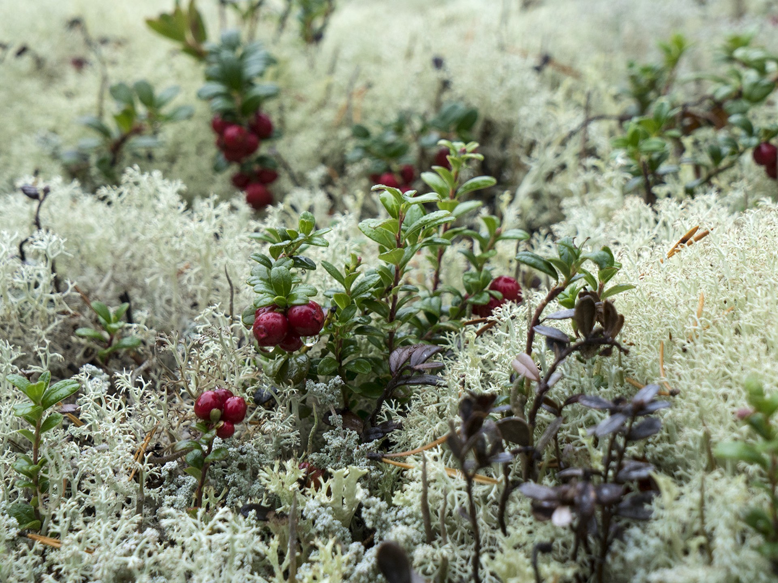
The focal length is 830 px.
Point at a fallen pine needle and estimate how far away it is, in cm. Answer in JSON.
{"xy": [448, 472], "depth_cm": 17.5}
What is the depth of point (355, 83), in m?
0.35
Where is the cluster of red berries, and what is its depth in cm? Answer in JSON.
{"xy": [242, 150], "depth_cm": 30.2}
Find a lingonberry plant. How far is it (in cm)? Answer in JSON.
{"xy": [380, 291], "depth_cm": 19.6}
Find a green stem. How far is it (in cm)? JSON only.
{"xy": [202, 477], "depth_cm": 18.1}
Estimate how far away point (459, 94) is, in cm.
32.9
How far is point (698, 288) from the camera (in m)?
0.19
